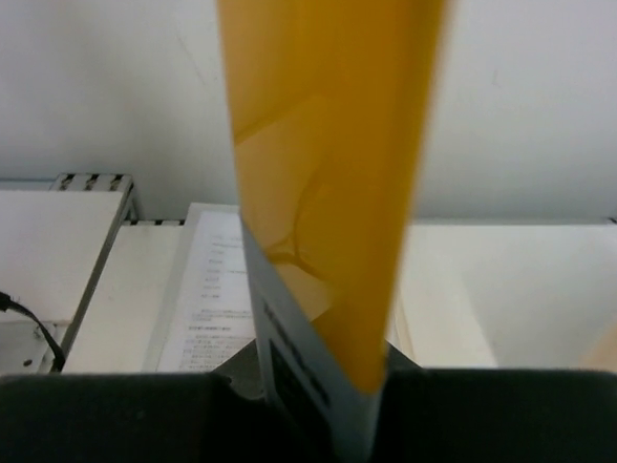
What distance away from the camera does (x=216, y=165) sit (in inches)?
22.02

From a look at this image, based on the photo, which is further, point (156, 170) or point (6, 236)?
point (156, 170)

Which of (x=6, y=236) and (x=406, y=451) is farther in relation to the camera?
(x=6, y=236)

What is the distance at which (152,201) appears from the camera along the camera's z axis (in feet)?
1.915

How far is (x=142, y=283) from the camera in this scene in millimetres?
416

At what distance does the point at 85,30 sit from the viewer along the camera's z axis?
44.2 cm

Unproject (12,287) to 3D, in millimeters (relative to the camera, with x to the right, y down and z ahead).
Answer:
(-279, 52, 393)

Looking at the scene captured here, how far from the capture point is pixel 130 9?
0.431 meters

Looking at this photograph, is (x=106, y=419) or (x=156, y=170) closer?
(x=106, y=419)

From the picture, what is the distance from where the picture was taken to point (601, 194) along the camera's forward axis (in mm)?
633

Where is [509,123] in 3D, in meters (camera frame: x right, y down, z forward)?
(0.272, -0.146, 0.549)

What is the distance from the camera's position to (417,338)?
15.07 inches

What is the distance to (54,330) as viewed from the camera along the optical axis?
36.3 cm

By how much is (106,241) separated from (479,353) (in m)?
0.397

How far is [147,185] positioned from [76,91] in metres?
0.139

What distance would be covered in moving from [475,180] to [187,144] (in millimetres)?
410

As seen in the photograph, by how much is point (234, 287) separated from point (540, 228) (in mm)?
397
